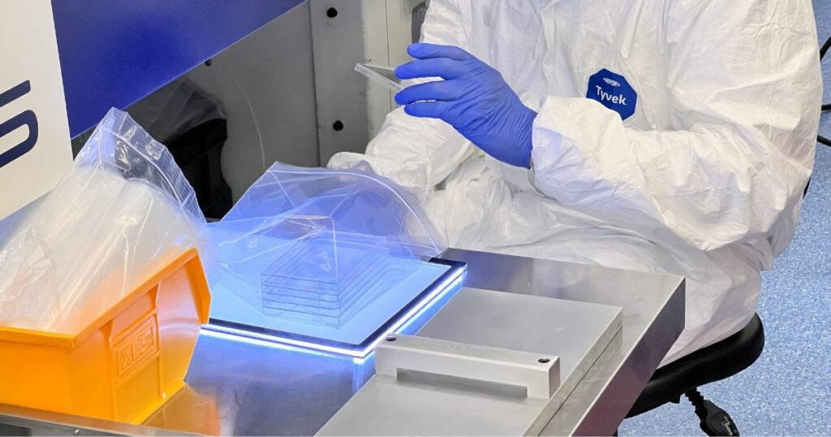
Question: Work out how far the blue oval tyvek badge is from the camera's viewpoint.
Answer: Roughly 6.3 feet.

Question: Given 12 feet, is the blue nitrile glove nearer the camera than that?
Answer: yes

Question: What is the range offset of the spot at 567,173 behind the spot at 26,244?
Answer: Roughly 1.2 feet.

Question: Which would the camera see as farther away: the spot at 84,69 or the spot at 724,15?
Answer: Looks like the spot at 724,15.

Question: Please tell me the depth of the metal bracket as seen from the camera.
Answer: Estimated at 4.6 feet.

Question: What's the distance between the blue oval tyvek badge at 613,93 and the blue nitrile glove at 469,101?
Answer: Looks like 0.8 feet.

